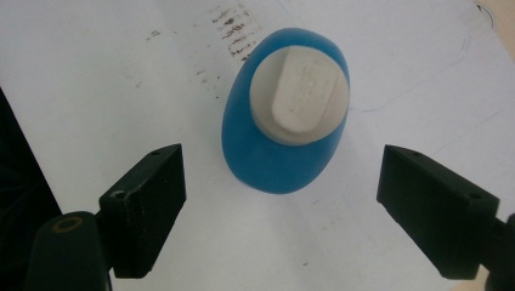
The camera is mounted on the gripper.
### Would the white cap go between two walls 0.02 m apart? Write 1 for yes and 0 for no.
0

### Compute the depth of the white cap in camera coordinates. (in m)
0.078 m

